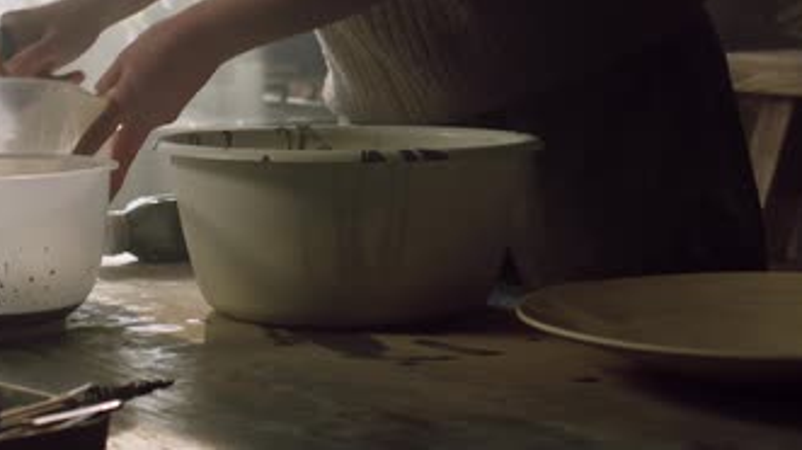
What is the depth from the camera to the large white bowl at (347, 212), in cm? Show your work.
Edges: (178, 219), (527, 226)
Physical size parallel to the image plane ≈ 22.9 cm
Apparent size = √((527 − 178)² + (226 − 219)²) = 349 px
Focal length ≈ 1700 px
Distance from the camera = focal length × physical size ÷ apparent size = 1700 × 22.9 ÷ 349 = 111.5 cm
